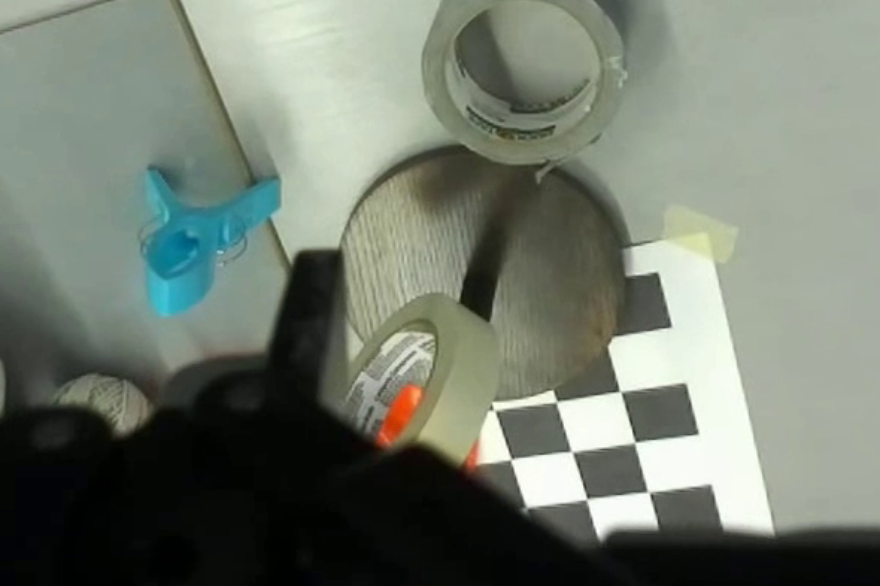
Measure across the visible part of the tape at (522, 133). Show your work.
Real size ≈ 10.1 cm
Opposite edges: (422, 56), (625, 56)
Apparent size = 625 − 422 = 203 px
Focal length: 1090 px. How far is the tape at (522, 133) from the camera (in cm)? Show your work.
Distance = focal length × real size / apparent size = 1090 × 10.1 / 203 = 54.2 cm
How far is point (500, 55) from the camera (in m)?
0.600
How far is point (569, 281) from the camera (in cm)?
64.2
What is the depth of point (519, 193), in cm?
62.4
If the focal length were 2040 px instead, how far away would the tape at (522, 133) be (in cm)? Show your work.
Distance = focal length × real size / apparent size = 2040 × 10.1 / 203 = 101.5 cm
